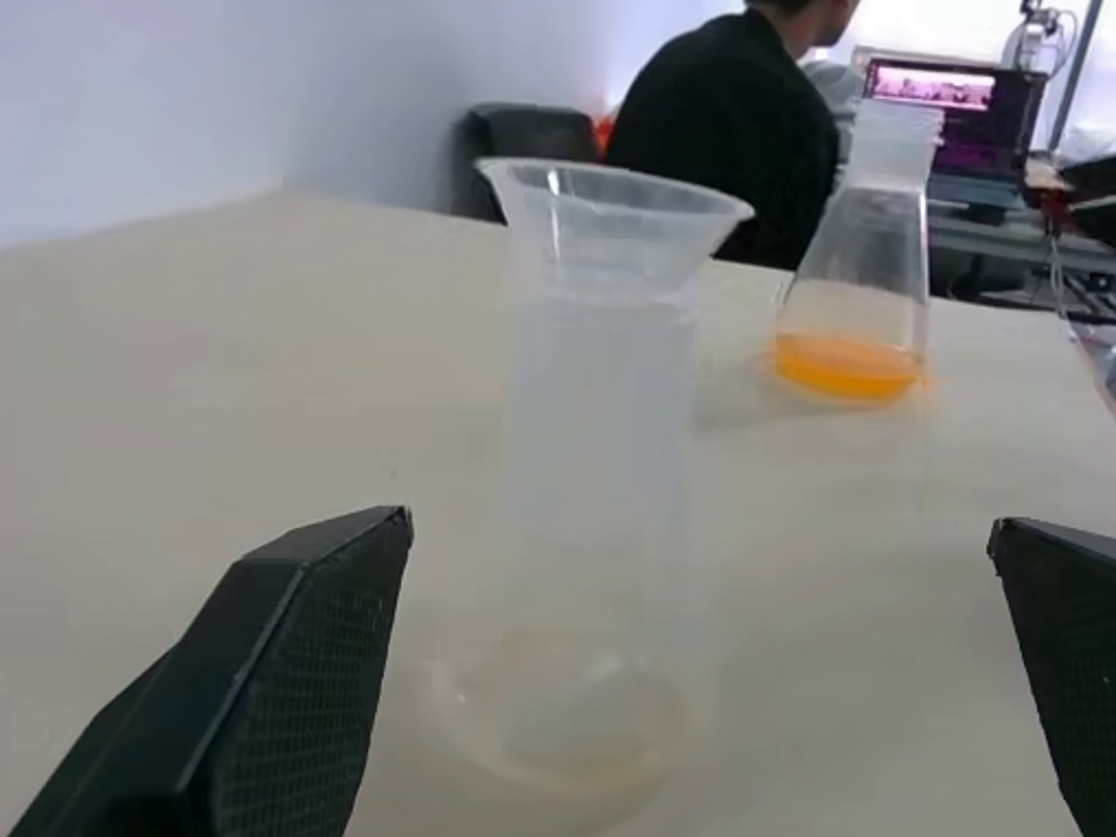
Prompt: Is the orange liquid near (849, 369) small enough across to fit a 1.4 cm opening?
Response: no

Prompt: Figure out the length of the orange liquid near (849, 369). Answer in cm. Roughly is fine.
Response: 8 cm

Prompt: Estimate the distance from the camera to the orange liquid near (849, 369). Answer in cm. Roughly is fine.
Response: 48 cm

